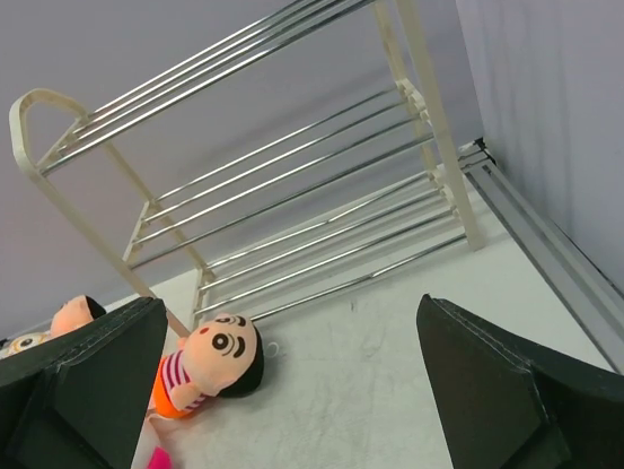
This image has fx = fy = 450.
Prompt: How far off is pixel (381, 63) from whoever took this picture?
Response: 72.6 cm

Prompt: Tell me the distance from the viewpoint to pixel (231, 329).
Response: 57.0 cm

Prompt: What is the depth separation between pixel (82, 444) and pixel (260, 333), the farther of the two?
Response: 57.6 cm

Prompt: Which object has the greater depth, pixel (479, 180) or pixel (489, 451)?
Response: pixel (479, 180)

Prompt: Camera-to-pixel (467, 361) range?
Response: 10.8 cm

